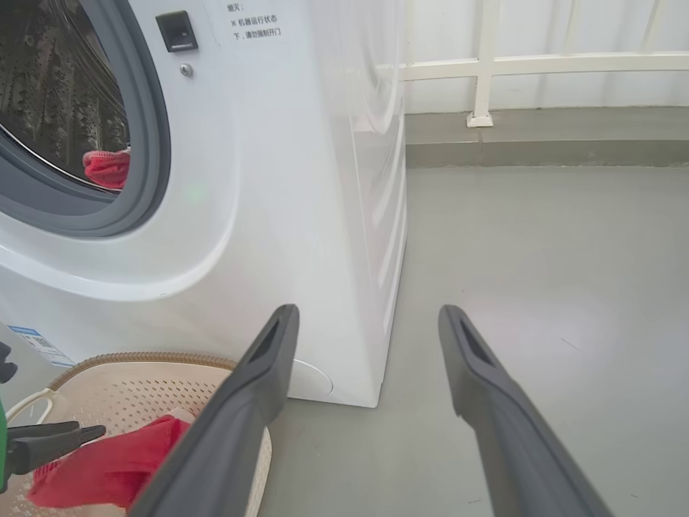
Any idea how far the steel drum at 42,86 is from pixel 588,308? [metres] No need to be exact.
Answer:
0.90m.
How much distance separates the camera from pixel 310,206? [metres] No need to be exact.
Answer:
0.26m.
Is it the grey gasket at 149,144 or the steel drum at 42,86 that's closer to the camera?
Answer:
The grey gasket.
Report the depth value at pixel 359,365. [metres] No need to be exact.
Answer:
0.38m.
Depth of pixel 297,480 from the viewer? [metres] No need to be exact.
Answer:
0.43m.
